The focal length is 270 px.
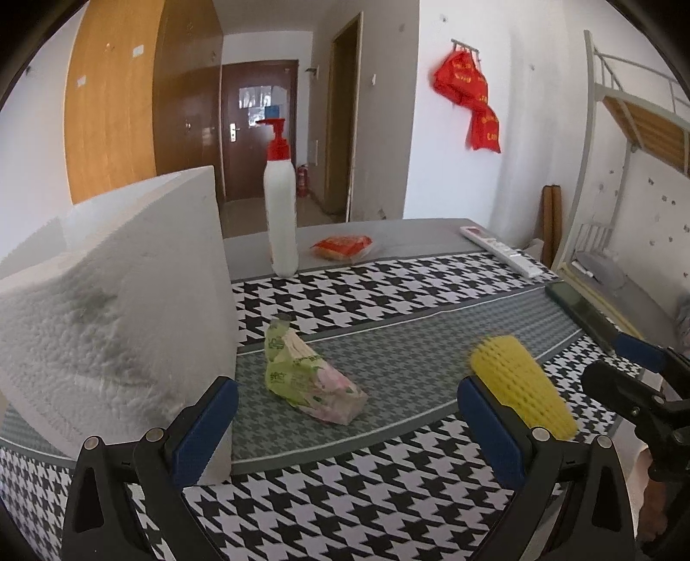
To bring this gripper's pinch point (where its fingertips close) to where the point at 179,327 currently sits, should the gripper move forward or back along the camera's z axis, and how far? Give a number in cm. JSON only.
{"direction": "back", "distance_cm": 2.5}

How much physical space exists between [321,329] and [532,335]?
24.6 cm

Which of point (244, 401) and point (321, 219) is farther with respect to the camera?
point (321, 219)

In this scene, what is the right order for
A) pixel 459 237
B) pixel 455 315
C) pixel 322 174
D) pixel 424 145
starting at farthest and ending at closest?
1. pixel 322 174
2. pixel 424 145
3. pixel 459 237
4. pixel 455 315

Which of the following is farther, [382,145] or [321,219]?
[321,219]

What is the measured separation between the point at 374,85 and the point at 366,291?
1.690m

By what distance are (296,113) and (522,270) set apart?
12.026 feet

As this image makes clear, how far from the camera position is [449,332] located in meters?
0.263

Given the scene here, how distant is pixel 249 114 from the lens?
8.828ft

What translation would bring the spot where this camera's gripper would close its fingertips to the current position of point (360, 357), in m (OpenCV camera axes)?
(0.012, 0.016, 0.103)

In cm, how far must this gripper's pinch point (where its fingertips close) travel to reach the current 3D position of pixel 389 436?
8.1

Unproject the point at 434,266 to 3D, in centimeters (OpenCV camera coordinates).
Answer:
(13.0, -5.0, 38.0)

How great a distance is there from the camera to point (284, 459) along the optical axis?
6.00 inches

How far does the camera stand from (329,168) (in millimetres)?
2497

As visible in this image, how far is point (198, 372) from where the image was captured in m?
0.122

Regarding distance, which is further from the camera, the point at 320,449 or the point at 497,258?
the point at 497,258

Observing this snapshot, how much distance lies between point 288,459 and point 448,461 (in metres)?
0.111

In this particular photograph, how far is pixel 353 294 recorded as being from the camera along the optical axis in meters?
0.312

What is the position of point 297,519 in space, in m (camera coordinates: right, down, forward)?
(-0.030, 0.133, 0.118)

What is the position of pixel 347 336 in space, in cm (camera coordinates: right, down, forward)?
(0.0, 3.5, 25.4)

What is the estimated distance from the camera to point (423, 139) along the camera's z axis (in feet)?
3.741

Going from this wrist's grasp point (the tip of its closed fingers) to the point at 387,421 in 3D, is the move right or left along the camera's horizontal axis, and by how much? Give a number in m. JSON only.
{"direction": "right", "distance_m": 0.030}

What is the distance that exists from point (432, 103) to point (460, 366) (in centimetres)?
136.9

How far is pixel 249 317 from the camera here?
270 mm

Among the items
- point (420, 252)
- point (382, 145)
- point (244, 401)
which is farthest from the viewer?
point (382, 145)

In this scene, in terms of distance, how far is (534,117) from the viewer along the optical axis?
1.177 meters

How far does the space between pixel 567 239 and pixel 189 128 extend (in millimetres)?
2488
